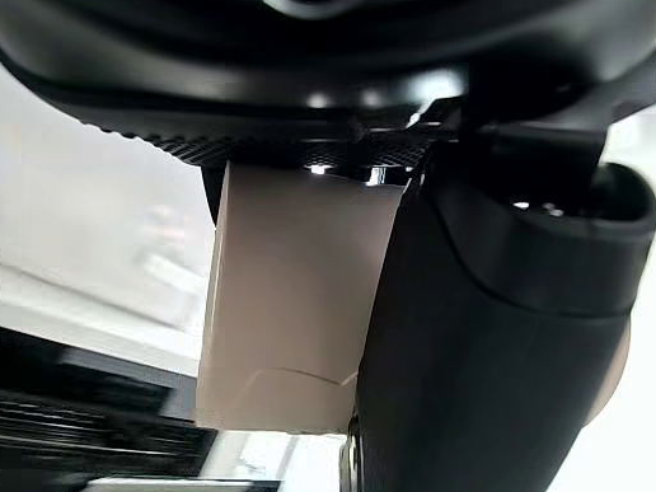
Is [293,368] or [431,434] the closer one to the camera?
[431,434]

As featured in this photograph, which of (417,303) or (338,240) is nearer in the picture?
(417,303)

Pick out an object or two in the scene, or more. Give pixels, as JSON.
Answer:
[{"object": "cup", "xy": [287, 289]}]

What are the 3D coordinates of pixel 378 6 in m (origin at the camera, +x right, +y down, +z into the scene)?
(0.006, -0.029, 0.046)

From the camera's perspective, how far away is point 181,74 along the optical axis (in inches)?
2.04

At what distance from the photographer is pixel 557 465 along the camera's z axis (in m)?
0.065

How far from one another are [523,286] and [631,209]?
0.81 inches

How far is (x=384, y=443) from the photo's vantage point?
0.240ft

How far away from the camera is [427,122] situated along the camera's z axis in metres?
0.059

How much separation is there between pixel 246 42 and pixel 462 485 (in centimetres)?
7.7

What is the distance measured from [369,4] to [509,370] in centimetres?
5.4

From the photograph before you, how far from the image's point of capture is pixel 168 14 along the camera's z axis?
4.7 cm

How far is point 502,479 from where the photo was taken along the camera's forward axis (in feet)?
0.214

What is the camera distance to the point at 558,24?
45mm

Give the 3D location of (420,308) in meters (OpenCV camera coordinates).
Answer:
(0.015, 0.010, 0.063)

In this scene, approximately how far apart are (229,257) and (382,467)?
0.170 ft

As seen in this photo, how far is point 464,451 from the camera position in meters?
0.065
